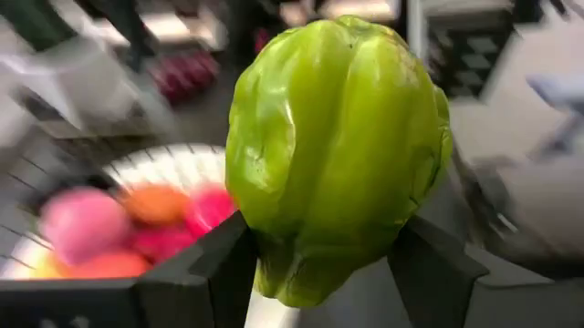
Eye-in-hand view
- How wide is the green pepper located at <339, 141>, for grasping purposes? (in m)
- Around 0.063 meters.
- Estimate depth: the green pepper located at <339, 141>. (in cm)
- Around 6.8 centimeters.
